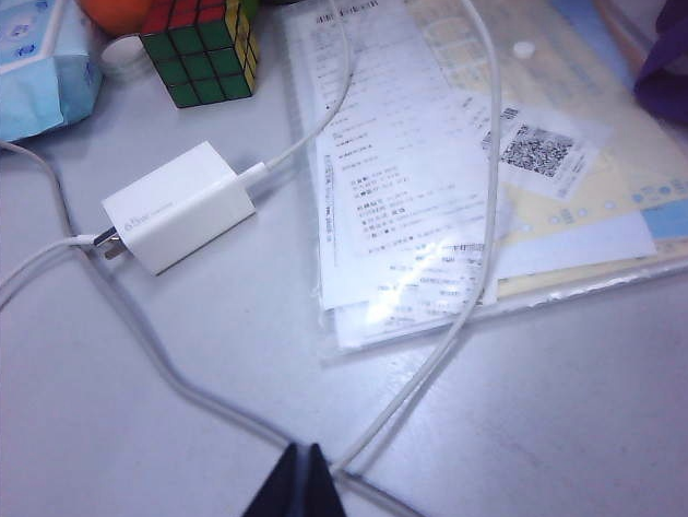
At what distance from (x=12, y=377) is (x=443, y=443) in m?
0.219

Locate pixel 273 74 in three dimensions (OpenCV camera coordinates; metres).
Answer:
(-0.052, -0.135, 0.368)

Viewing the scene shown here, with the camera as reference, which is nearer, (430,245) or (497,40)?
(430,245)

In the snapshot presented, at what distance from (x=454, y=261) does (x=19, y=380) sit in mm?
227

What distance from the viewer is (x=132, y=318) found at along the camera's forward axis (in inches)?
10.37

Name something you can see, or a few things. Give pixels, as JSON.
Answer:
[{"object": "Type-C charging cable", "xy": [323, 126]}]

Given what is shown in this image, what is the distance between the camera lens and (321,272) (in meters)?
0.248

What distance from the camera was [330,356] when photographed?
227 millimetres

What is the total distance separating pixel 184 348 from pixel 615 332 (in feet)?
0.645

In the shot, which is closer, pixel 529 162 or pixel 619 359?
pixel 619 359

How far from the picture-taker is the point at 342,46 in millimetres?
355

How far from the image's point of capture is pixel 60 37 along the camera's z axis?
376mm

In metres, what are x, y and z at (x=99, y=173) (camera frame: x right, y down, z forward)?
(-0.167, -0.058, 0.344)

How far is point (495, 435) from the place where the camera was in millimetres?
194

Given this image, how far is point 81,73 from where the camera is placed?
364 mm

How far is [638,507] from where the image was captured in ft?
0.561

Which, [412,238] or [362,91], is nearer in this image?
[412,238]

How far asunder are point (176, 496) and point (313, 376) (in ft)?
0.240
